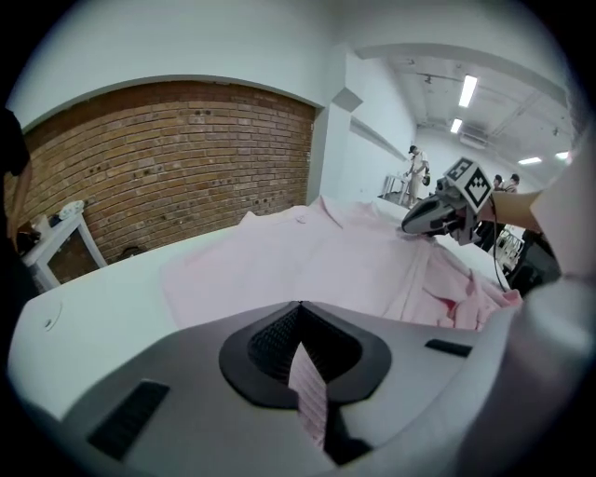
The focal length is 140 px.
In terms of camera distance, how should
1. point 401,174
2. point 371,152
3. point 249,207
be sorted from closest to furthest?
point 249,207 → point 371,152 → point 401,174

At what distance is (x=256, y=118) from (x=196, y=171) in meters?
0.637

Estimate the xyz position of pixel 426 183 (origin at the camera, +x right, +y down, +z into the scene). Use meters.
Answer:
(3.507, -1.431, 2.959)

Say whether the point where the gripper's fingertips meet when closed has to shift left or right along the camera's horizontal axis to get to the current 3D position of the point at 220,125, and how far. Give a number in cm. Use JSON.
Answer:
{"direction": "left", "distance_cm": 57.8}

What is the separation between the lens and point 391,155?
3.161 m

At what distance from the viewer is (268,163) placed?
1215 mm

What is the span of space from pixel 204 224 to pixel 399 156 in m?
5.401

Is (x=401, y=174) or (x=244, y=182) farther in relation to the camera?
(x=401, y=174)

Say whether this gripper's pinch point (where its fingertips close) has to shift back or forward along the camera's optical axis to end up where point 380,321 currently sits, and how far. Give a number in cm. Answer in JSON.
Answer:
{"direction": "back", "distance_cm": 4.5}

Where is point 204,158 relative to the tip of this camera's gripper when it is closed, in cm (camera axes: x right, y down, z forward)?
(-69.3, -60.9, 73.0)

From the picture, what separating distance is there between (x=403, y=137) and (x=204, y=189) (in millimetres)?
4974

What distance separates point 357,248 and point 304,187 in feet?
5.120

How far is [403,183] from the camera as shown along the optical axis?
3.603 m

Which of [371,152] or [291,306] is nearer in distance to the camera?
[291,306]

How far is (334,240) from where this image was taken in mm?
245

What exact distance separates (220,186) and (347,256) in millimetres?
1156

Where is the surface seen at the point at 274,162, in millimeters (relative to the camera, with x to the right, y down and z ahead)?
(-231, -691, 1246)

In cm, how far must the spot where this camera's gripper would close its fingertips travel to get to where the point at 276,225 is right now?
17.2

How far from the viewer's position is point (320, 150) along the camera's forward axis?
1380mm

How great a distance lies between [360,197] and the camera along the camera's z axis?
114.63 inches

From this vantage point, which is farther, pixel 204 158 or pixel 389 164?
pixel 389 164

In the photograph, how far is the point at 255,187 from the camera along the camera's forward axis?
1.241 m

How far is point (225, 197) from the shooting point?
1.088 metres

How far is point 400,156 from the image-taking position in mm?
3608

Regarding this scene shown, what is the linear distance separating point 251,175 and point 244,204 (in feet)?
0.893

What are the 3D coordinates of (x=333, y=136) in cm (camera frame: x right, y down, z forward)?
(38.1, -106.6, 131.8)

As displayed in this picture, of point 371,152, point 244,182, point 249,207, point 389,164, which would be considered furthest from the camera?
point 389,164
